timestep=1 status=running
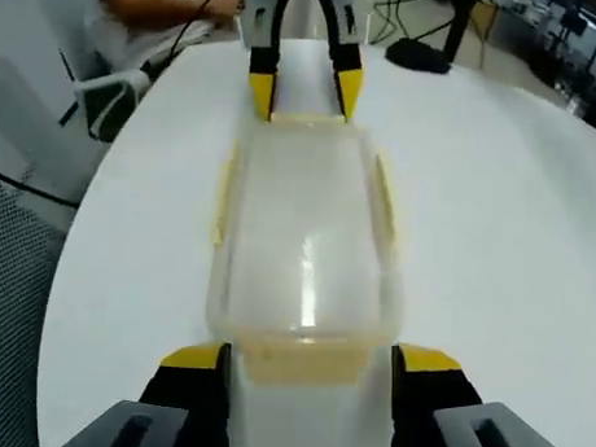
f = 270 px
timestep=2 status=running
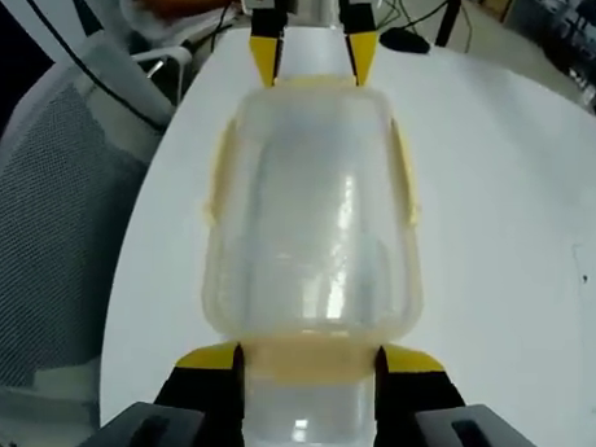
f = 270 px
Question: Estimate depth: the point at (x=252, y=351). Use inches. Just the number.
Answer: 4.5

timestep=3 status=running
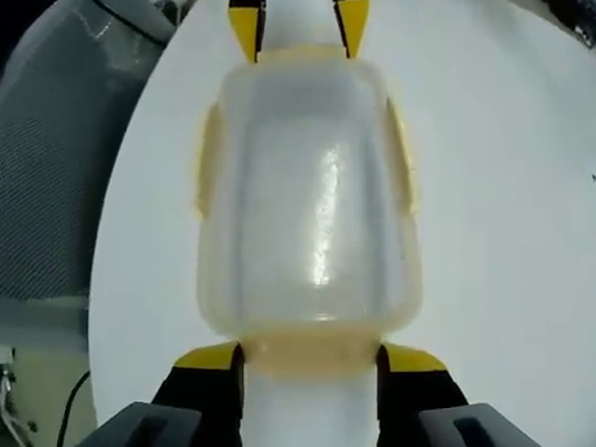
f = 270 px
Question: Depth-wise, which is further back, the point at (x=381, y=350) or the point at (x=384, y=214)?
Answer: point at (x=384, y=214)

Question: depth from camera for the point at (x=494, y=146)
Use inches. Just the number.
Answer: 8.3

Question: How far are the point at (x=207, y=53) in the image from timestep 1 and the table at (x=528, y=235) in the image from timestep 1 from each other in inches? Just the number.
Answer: 17.3

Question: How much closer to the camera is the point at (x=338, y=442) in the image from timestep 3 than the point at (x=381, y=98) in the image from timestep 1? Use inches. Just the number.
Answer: 4.3

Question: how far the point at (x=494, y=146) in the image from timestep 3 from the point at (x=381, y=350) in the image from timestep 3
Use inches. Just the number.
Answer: 9.1

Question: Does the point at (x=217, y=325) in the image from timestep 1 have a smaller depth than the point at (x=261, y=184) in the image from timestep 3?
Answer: Yes

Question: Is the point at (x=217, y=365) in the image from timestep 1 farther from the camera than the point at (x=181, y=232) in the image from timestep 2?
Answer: No

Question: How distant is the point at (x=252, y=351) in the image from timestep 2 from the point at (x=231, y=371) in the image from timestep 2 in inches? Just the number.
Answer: 1.3

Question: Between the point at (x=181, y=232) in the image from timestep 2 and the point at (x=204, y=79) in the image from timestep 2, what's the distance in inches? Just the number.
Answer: 10.2

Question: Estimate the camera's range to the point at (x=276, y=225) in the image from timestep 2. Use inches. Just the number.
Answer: 7.7

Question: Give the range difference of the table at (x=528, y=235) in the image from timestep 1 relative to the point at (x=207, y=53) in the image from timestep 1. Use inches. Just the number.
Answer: -5.8

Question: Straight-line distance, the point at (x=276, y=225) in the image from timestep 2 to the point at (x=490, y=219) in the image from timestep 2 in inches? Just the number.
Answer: 9.3

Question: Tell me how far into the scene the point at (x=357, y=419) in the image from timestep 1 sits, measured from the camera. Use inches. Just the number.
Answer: 4.5

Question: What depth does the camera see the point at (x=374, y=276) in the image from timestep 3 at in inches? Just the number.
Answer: 7.1

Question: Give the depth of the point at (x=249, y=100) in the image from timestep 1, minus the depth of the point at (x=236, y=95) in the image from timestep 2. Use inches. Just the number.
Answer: -3.6

